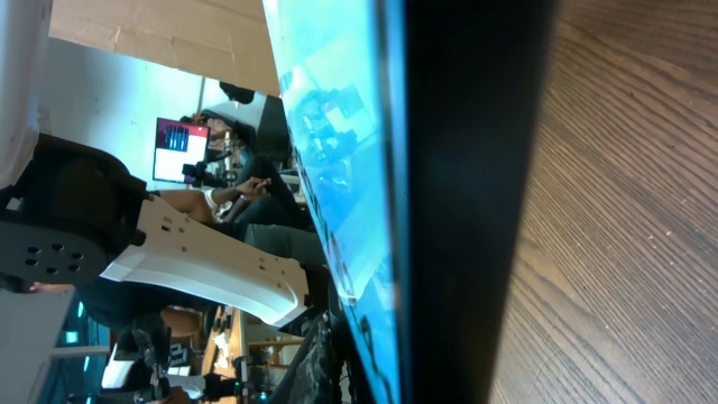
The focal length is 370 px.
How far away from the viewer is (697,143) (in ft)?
0.757

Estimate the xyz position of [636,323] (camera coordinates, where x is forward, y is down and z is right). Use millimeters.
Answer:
(249, 85, 194)

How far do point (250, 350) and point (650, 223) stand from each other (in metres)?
1.499

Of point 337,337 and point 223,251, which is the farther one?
point 223,251

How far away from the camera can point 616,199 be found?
26.9 centimetres

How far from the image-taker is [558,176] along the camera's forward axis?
1.028ft

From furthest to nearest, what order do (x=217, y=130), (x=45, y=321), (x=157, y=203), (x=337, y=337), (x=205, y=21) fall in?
(x=45, y=321), (x=217, y=130), (x=205, y=21), (x=157, y=203), (x=337, y=337)

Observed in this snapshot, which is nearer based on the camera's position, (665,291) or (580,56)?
(665,291)

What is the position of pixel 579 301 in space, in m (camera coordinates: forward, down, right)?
(0.285, 0.080, 0.177)

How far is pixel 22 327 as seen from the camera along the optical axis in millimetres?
2995

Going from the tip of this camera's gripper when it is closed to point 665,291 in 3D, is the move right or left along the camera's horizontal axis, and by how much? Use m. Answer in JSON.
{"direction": "right", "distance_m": 0.204}

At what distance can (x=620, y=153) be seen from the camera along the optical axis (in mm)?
270

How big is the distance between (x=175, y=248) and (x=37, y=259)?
0.358ft

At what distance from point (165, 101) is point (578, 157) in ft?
11.572

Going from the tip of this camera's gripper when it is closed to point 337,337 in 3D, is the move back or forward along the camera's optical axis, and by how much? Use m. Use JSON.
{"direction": "back", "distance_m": 0.018}

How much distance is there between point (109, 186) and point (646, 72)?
1.499 ft

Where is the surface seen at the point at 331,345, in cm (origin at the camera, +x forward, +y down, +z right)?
(7.3, 2.9, -0.5)

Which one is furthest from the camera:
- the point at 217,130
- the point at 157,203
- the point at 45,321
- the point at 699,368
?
the point at 45,321

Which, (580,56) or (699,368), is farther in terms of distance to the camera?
(580,56)

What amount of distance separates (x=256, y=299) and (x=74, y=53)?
351.2cm

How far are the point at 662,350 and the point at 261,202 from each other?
5.562 feet

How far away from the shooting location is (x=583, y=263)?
0.286 m

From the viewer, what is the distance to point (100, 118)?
3105mm

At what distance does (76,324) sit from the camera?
10.417 ft

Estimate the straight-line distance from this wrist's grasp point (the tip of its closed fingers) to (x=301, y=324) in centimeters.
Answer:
34.9

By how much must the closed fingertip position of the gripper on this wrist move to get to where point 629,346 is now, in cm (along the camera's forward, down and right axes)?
(15.6, 6.7, 19.1)

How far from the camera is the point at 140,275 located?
1.186 ft
